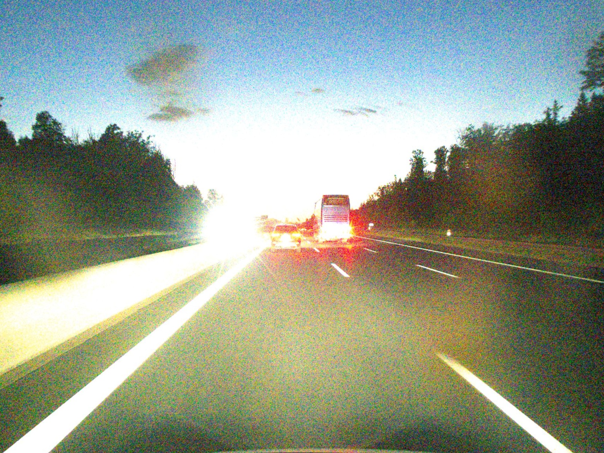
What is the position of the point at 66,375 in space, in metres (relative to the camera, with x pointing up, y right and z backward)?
(-1.42, -2.36, -6.08)

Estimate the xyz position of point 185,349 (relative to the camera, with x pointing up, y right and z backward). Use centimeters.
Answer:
(-142, -141, -739)

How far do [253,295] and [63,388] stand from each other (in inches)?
305

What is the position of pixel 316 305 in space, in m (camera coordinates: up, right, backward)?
(-1.45, 0.28, -11.78)

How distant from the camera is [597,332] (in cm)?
897

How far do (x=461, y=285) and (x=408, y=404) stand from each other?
37.4ft

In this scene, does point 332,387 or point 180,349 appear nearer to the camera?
point 332,387

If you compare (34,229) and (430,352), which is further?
(34,229)

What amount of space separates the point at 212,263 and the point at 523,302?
541 inches

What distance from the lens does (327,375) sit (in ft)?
20.8

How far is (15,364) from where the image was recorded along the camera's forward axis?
20.9ft

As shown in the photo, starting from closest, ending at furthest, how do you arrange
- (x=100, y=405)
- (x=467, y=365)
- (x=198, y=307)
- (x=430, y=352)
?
1. (x=100, y=405)
2. (x=467, y=365)
3. (x=430, y=352)
4. (x=198, y=307)

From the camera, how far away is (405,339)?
27.1 ft

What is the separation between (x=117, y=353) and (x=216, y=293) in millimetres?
6332

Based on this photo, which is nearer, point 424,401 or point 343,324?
point 424,401

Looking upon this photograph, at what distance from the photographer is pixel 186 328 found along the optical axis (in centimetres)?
891

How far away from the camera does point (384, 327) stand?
30.4 feet

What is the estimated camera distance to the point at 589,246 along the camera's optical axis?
26.0 m

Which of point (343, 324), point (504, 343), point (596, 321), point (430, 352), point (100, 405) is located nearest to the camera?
point (100, 405)

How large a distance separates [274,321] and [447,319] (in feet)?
9.47

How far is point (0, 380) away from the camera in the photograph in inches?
230

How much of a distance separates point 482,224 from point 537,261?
116ft

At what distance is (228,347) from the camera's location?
24.8 feet
